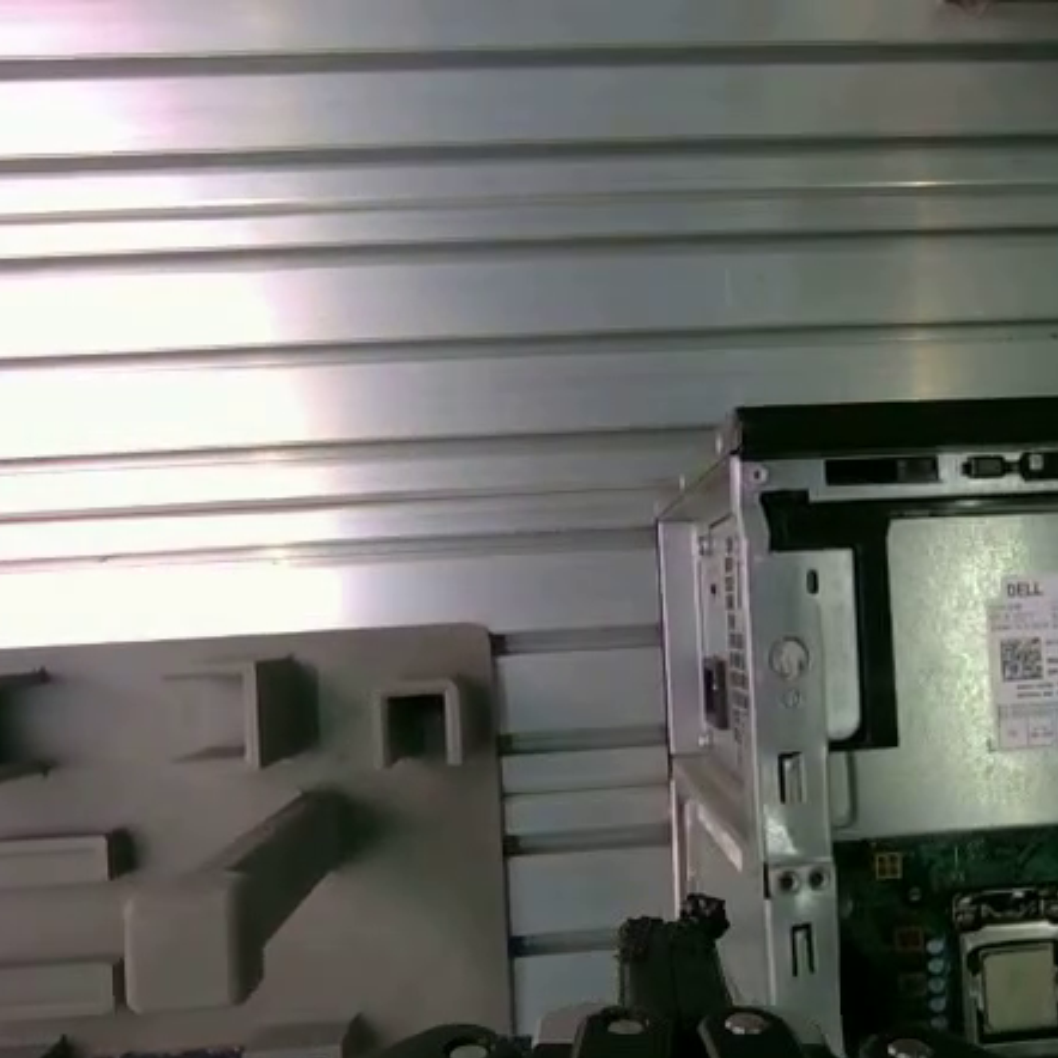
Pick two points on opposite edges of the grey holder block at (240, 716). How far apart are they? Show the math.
Physical size ≈ 5.3 cm
Edges: (175, 724), (315, 708)
Size in the image = sqrt((315 - 175)^2 + (724 - 708)^2) = 141 px
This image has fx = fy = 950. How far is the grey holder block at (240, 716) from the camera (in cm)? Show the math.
Depth = focal length * physical size / size in the image = 950 * 5.3 / 141 = 35.7 cm
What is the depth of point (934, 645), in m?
0.23
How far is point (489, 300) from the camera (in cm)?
38.0
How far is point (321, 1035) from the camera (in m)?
0.35
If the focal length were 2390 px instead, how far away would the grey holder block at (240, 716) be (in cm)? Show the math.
Depth = focal length * physical size / size in the image = 2390 * 5.3 / 141 = 89.8 cm
